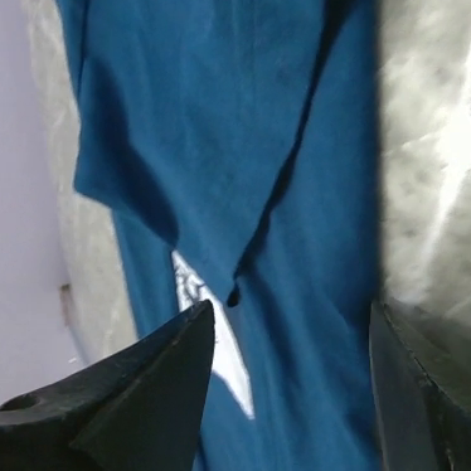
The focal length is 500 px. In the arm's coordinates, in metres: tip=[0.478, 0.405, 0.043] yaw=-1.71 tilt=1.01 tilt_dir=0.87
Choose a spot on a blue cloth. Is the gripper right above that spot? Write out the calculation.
Blue cloth: at (221, 67)
Where the gripper would land: (325, 299)
Offset right in the picture ≈ -0.054 m
Offset up in the picture ≈ 0.067 m
Picture right, in the arm's axes = (cos(yaw), sin(yaw)) = (cos(-1.71), sin(-1.71)) = (-0.139, -0.990)
Picture up, in the arm's axes = (-sin(yaw), cos(yaw)) = (0.990, -0.139)
Move = offset right × picture right + offset up × picture up = -0.054 × (-0.139, -0.990) + 0.067 × (0.990, -0.139) = (0.074, 0.044) m
New position = tip + move = (0.478, 0.405) + (0.074, 0.044) = (0.552, 0.449) m
Length of the move = √(0.074² + 0.044²) = 0.086 m
Lined up (within 0.02 m)? 0.086 ≥ 0.02, so no
